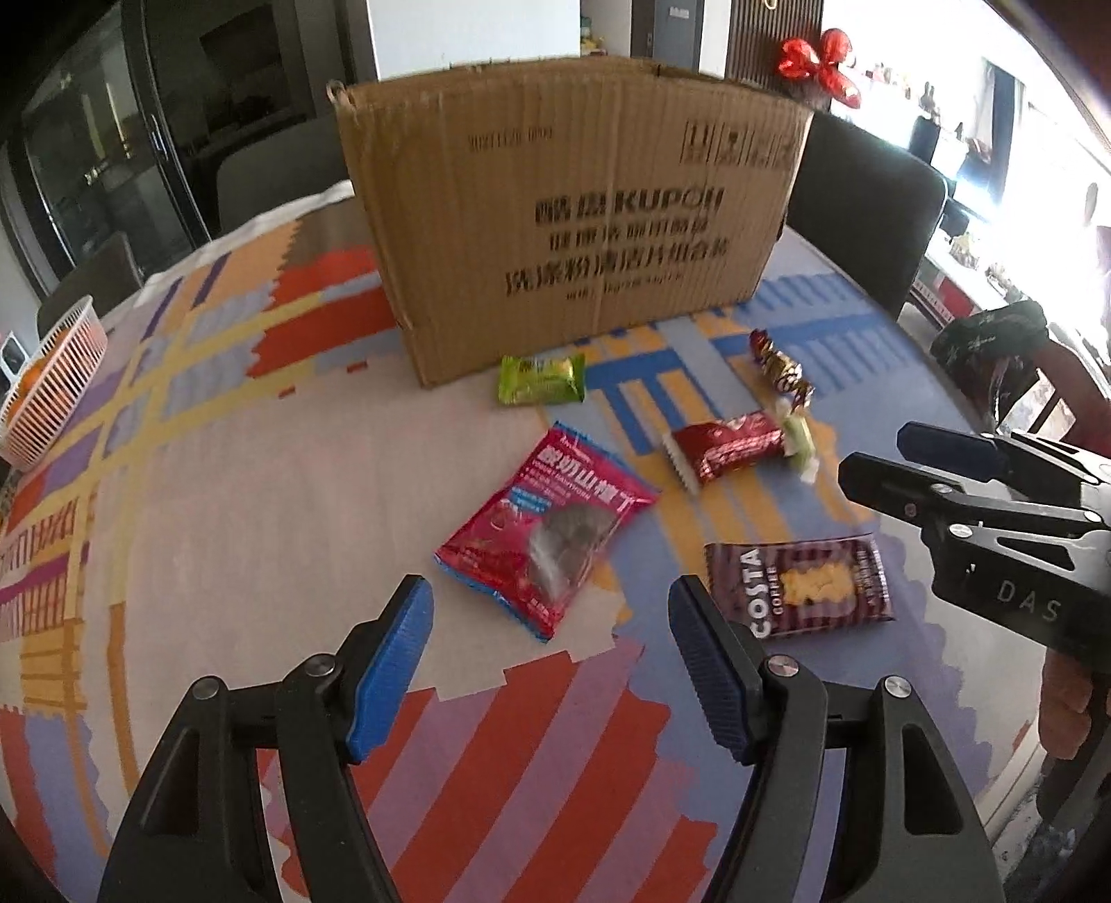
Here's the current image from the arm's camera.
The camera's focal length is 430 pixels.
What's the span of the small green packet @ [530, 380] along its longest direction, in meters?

0.043 m

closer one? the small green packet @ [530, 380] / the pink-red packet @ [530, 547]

The pink-red packet

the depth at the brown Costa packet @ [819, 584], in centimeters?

15.0 cm

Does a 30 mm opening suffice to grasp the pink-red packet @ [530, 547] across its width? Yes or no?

No

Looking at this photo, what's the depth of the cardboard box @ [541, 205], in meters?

0.152 m

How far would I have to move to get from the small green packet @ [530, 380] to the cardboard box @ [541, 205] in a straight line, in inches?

3.4 in

